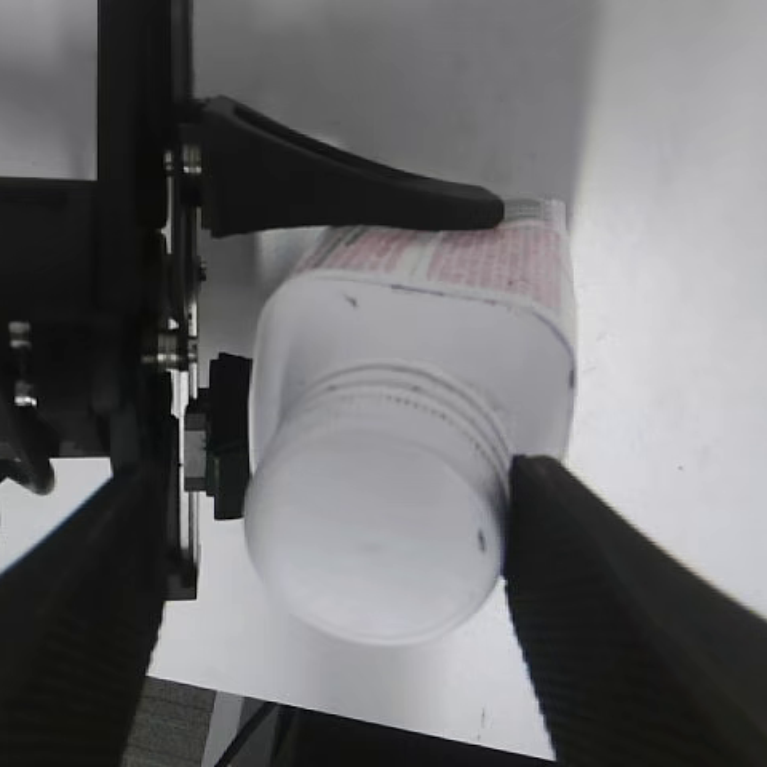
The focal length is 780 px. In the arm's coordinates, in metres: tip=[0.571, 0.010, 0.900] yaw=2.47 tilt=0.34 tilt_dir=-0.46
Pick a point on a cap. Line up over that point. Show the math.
Cap: at (341, 560)
Spot straight below the gripper: (336, 518)
Gap right in the picture ≈ 0.002 m
Gap up in the picture ≈ -0.003 m
Picture right, in the arm's axes = (cos(yaw), sin(yaw)) = (cos(2.47), sin(2.47)) = (-0.783, 0.622)
Picture up, in the arm's axes = (-sin(yaw), cos(yaw)) = (-0.622, -0.783)
Move = gap right × picture right + gap up × picture up = 0.002 × (-0.783, 0.622) + (-0.003) × (-0.622, -0.783) = (0.000, 0.004) m
Goal = tip + move = (0.571, 0.010) + (0.000, 0.004) = (0.571, 0.014) m
Distance to move = √(0.000² + 0.004²) = 0.004 m
Lined up already (within 0.02 m)? 0.004 < 0.02, so yes
